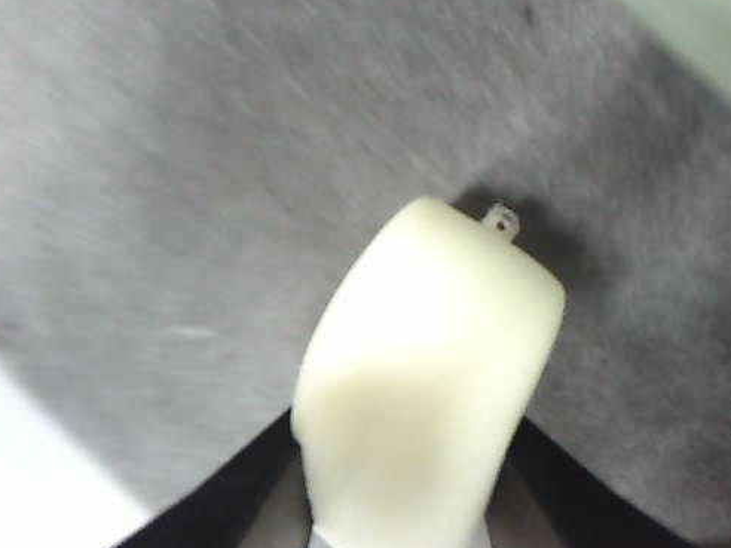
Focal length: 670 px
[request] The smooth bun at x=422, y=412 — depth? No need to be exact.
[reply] Roughly 9 centimeters from the viewpoint.
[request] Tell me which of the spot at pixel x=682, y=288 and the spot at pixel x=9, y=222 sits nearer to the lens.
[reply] the spot at pixel x=682, y=288
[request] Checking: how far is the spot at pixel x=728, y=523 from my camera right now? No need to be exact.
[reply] Roughly 13 centimeters from the viewpoint.
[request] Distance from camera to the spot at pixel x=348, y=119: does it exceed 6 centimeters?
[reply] yes
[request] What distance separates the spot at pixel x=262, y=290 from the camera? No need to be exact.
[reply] 15 centimeters, roughly.
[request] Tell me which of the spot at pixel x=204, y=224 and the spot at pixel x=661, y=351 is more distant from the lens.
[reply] The spot at pixel x=204, y=224 sits farther back.
